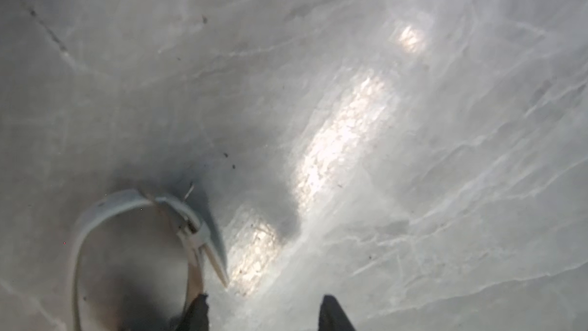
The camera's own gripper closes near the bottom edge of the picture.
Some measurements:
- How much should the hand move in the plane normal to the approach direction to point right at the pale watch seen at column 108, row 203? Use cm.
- Left by 4.9 cm and up by 2.3 cm
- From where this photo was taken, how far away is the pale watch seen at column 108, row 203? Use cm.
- 10.2 cm
